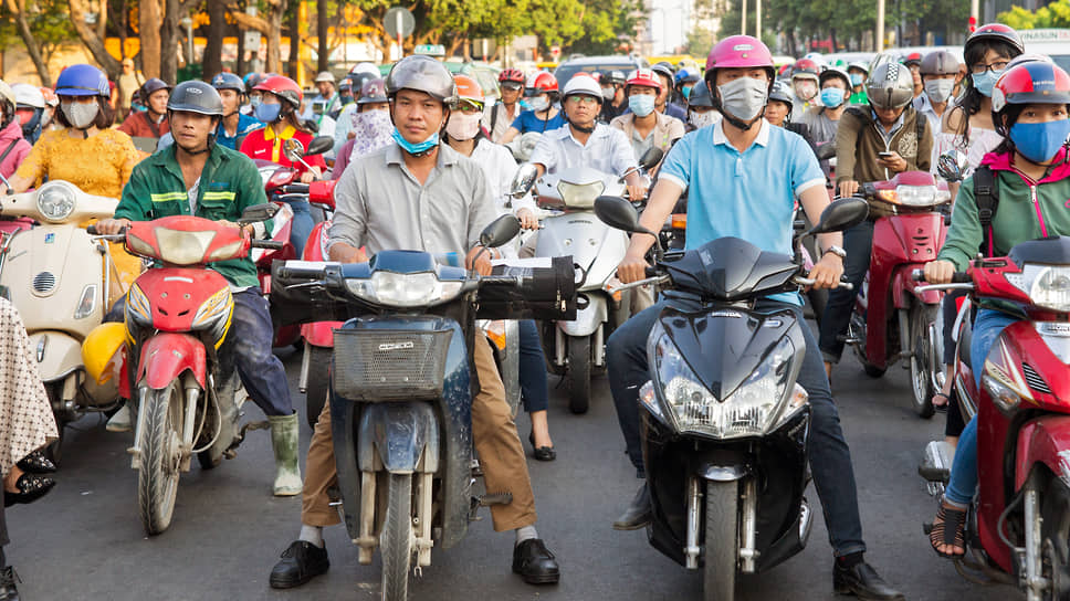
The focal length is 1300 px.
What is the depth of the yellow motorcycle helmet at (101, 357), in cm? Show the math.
Opposite edges: (115, 322), (98, 385)
Physical size ≈ 31.5 cm
Size in the image = √((115 − 98)² + (385 − 322)²) = 65 px
Depth = focal length × physical size / size in the image = 1300 × 31.5 / 65 = 630.0 cm
